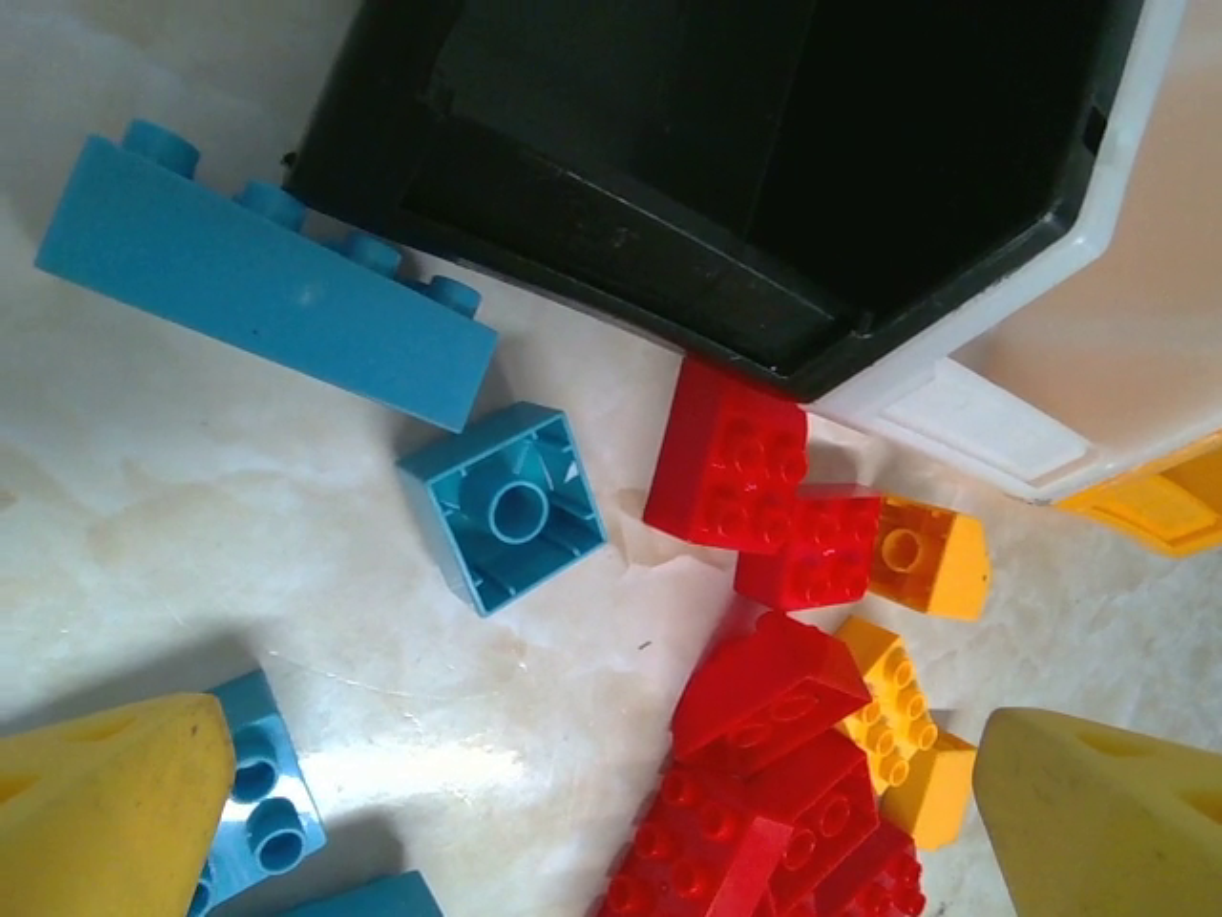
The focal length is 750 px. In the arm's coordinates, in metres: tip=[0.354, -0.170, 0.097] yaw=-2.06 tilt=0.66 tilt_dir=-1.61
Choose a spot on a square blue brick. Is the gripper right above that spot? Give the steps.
Square blue brick: at (270, 831)
Where the gripper would land: (385, 565)
Error right in the image ≈ -0.030 m
Error up in the image ≈ -0.039 m
Image right, in the arm's axes = (cos(yaw), sin(yaw)) = (cos(-2.06), sin(-2.06)) = (-0.470, -0.883)
Image up, in the arm's axes = (-sin(yaw), cos(yaw)) = (0.883, -0.470)
Move = error right × image right + error up × image up = -0.030 × (-0.470, -0.883) + (-0.039) × (0.883, -0.470) = (-0.020, 0.045) m
New position = tip + move = (0.354, -0.170) + (-0.020, 0.045) = (0.334, -0.125) m
Distance to move = √((-0.020)² + 0.045²) = 0.049 m
Lined up (within 0.02 m)? 0.049 ≥ 0.02, so no
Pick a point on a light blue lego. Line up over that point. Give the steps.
Light blue lego: at (210, 262)
Where the gripper would land: (385, 565)
Error right in the image ≈ -0.033 m
Error up in the image ≈ 0.060 m
Image right, in the arm's axes = (cos(yaw), sin(yaw)) = (cos(-2.06), sin(-2.06)) = (-0.470, -0.883)
Image up, in the arm's axes = (-sin(yaw), cos(yaw)) = (0.883, -0.470)
Move = error right × image right + error up × image up = -0.033 × (-0.470, -0.883) + 0.060 × (0.883, -0.470) = (0.068, 0.001) m
New position = tip + move = (0.354, -0.170) + (0.068, 0.001) = (0.422, -0.169) m
Distance to move = √(0.068² + 0.001²) = 0.068 m
Lined up before moving (within 0.02 m)? 0.068 ≥ 0.02, so no
